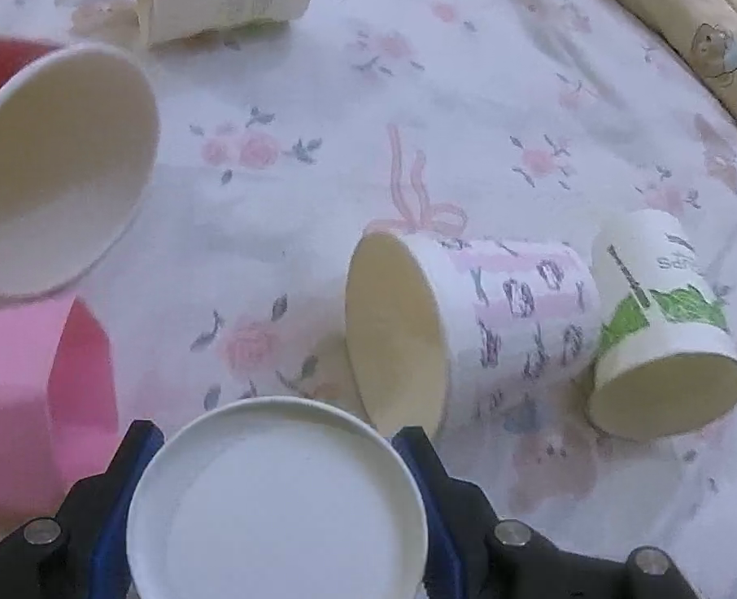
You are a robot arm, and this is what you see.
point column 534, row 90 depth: 0.274 metres.
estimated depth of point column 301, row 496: 0.080 metres.
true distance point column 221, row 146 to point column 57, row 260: 0.085 metres.
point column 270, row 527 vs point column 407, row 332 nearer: Point column 270, row 527.
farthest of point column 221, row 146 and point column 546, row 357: Point column 221, row 146.
